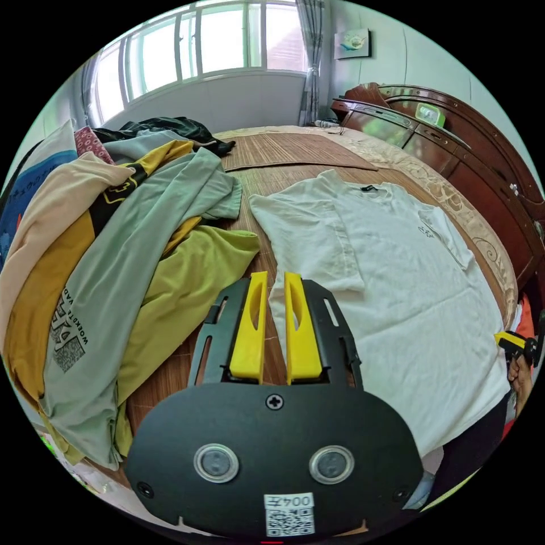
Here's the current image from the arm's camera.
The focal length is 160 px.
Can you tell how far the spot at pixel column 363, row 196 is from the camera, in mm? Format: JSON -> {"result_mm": 460}
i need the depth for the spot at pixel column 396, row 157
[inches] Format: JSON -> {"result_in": 29.3}
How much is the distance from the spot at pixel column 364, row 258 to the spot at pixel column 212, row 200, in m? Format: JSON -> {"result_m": 0.380}
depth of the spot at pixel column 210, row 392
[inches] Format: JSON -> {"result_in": 1.9}
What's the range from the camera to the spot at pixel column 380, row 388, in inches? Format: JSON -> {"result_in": 7.0}
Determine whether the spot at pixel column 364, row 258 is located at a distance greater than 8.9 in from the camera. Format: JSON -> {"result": true}
